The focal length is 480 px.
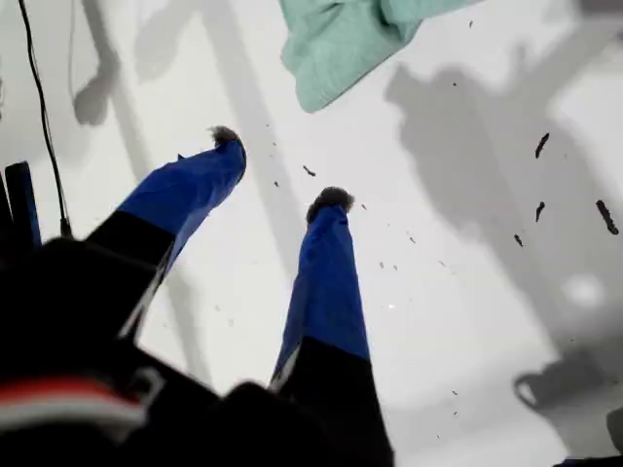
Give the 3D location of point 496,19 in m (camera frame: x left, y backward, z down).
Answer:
(-0.082, -0.209, -0.093)

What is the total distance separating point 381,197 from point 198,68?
165mm

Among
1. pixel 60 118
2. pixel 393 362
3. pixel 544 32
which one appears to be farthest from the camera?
pixel 60 118

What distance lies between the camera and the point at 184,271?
405 millimetres

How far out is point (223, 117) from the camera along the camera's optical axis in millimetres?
332

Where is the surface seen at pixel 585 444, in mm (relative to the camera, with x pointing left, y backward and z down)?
(-133, -231, 101)

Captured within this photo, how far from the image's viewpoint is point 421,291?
269mm

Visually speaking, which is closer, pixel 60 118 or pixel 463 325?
pixel 463 325

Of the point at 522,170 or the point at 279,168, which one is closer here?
the point at 522,170

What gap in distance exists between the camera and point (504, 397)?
9.91 inches

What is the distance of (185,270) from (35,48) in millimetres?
272

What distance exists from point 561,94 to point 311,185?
0.476 feet

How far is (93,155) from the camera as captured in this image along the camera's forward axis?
1.474 ft

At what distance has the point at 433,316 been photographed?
26.8cm

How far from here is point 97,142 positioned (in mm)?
440

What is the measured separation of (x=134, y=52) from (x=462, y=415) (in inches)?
13.58

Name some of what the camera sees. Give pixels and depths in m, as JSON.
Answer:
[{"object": "tshirt", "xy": [341, 40], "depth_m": 0.254}]

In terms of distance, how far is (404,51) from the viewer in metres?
0.239
